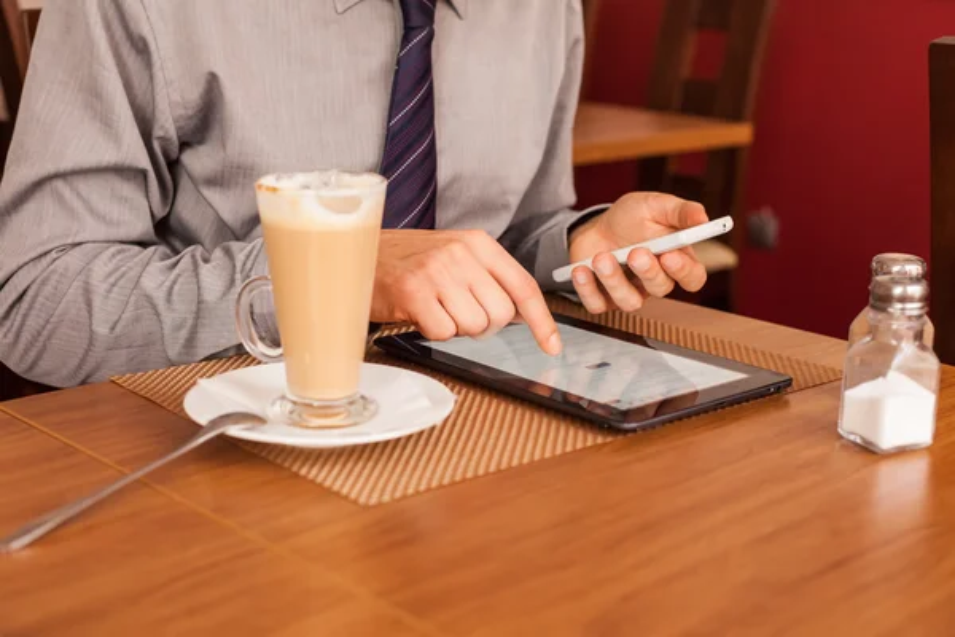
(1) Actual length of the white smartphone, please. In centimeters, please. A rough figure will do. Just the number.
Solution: 12
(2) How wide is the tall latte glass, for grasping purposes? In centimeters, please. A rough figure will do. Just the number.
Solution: 7
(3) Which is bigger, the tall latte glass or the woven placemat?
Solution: woven placemat
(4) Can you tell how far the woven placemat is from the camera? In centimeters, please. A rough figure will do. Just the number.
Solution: 113
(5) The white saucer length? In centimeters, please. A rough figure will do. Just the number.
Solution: 15
